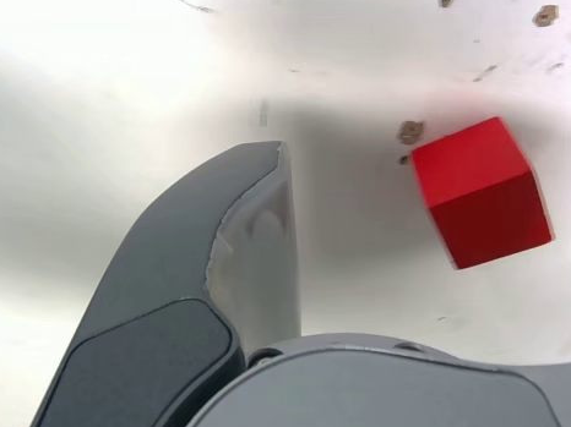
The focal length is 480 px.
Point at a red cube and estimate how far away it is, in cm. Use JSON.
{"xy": [480, 195], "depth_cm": 18.0}
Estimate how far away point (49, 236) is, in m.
0.251
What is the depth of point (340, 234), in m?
0.244
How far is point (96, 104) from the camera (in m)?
0.204
